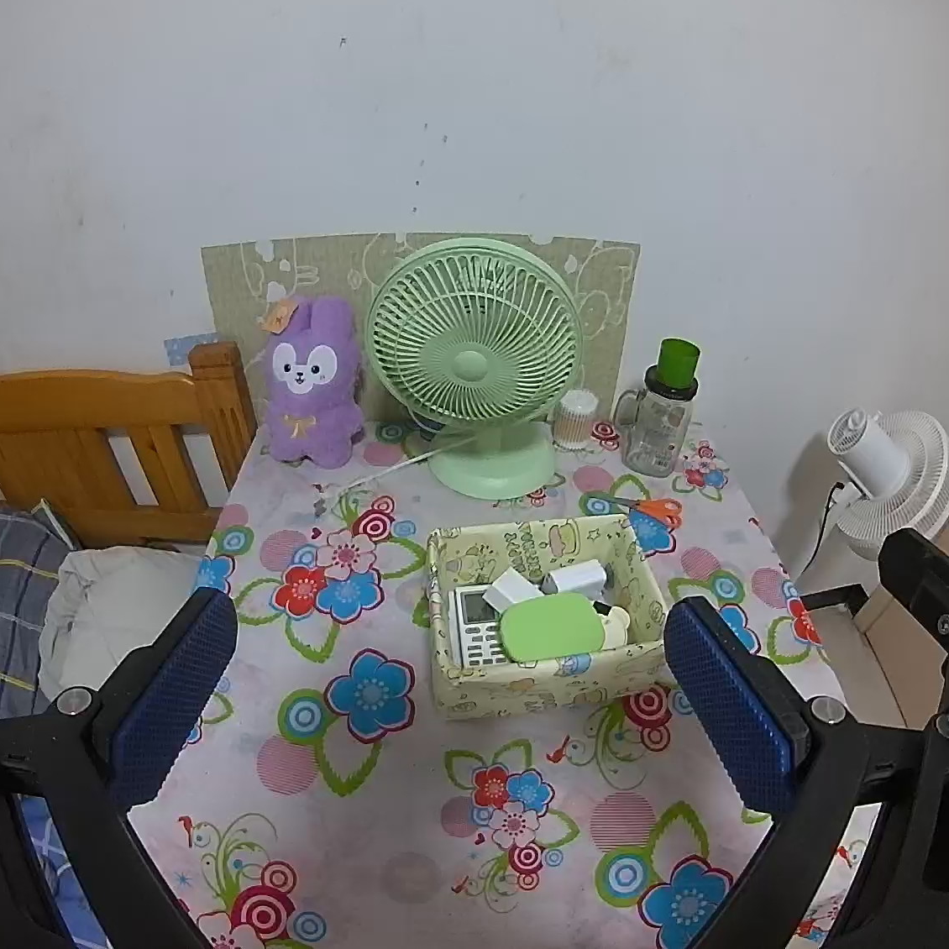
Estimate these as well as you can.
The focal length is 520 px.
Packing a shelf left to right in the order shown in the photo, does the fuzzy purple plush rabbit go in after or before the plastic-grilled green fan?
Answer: before
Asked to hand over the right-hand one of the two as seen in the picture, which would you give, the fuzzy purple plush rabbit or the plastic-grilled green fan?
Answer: the plastic-grilled green fan
